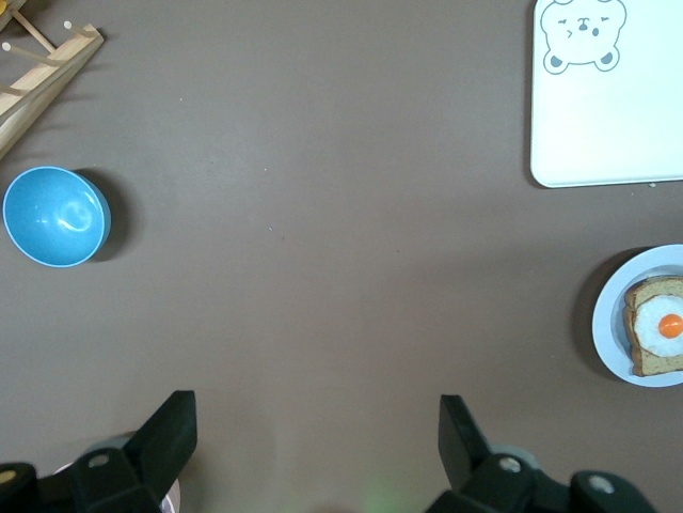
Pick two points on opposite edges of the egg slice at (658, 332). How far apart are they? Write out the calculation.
Physical size: about 8.8 cm
Endpoints: (658, 295), (658, 355)
Size in pixels = 355 - 295 = 60 px
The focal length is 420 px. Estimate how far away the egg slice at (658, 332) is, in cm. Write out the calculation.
Distance from the camera = focal length * physical size / size in pixels = 420 * 8.8 / 60 = 61.6 cm
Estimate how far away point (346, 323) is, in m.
0.635
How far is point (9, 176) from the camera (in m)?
0.589
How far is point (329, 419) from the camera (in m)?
0.665
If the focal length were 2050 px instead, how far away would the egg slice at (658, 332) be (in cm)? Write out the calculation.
Distance from the camera = focal length * physical size / size in pixels = 2050 * 8.8 / 60 = 300.7 cm
